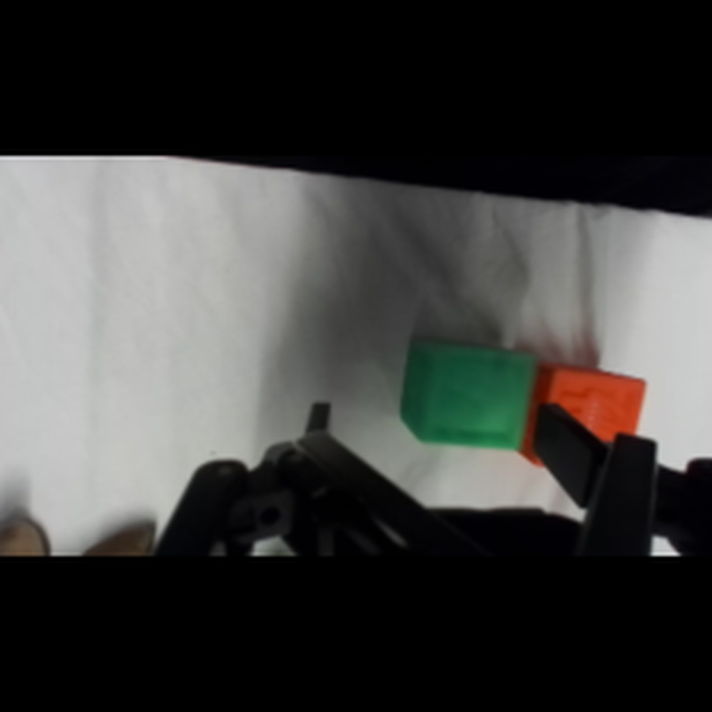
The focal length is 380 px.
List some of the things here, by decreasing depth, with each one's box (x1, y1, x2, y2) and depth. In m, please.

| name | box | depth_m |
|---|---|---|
| orange cube | [521, 366, 645, 464] | 0.216 |
| green cube | [404, 343, 537, 451] | 0.216 |

